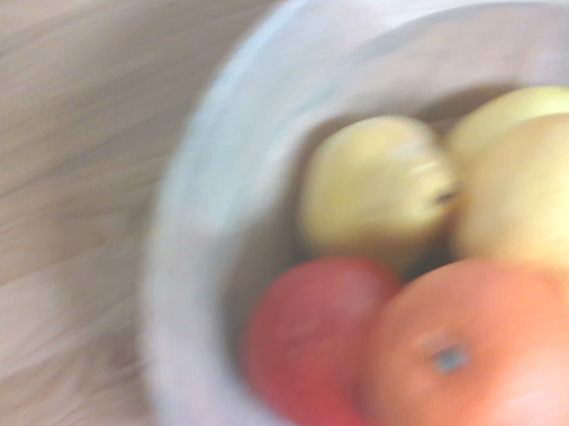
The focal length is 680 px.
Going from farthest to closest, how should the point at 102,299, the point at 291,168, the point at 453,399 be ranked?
the point at 102,299
the point at 291,168
the point at 453,399

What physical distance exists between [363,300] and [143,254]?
181 millimetres

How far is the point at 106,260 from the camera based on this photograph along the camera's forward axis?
409 millimetres

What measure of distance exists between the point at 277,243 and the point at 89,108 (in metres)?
0.172

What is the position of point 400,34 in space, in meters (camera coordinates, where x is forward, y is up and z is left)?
(0.326, 0.084, -0.055)

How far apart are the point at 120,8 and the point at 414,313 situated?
0.299 meters

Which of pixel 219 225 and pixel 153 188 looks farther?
pixel 153 188

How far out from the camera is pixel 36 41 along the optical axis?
0.438 meters

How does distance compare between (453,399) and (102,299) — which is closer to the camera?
(453,399)

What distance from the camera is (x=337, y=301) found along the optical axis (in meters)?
0.270

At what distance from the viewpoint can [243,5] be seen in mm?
434

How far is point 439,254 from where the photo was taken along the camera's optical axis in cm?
31.4

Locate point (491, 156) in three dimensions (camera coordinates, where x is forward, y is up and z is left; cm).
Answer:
(29.0, 2.4, -8.7)

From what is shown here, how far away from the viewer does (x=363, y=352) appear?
258 mm

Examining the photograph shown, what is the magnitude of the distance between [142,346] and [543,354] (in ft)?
0.808

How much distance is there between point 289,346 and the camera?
270mm

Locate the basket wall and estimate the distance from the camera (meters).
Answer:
(179,293), 0.292 meters

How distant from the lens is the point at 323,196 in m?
0.312
